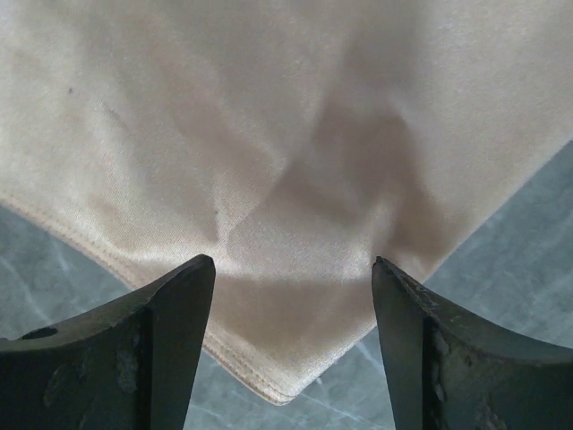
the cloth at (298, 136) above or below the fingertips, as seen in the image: above
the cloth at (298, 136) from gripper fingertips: 4.8 cm
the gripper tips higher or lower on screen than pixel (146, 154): lower
